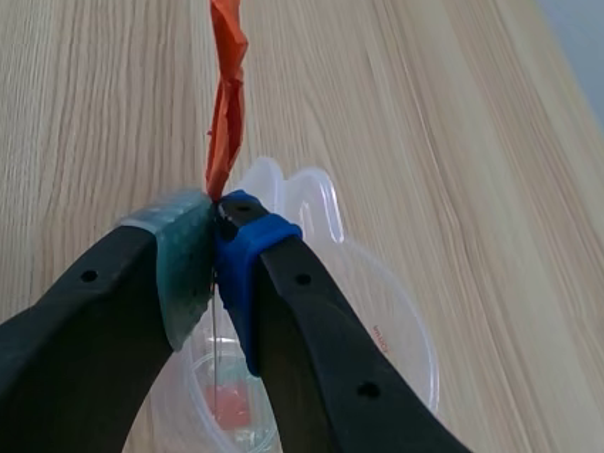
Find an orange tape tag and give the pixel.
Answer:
[228,48]

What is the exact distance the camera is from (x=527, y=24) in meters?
0.572

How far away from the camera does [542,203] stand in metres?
0.434

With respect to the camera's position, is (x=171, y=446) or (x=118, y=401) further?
(x=171, y=446)

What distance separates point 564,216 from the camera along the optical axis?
17.34 inches

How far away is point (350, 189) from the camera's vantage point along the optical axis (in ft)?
1.152

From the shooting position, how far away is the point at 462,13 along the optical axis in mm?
523

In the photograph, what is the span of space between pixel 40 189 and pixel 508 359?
28.0cm

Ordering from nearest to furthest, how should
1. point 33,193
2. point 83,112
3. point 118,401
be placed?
point 118,401, point 33,193, point 83,112

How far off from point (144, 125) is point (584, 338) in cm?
31.6

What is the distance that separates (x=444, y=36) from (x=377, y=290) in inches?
13.61

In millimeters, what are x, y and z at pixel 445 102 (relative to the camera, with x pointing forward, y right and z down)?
(441, 113, -98)

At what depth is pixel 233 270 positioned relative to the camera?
110 mm

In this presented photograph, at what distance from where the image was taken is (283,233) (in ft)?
0.343

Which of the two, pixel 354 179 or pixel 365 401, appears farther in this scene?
pixel 354 179

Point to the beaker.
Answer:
[397, 324]

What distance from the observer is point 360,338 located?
0.247ft

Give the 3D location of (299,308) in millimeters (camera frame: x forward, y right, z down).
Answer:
(82, -1, 12)

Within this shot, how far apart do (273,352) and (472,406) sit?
25.5 centimetres
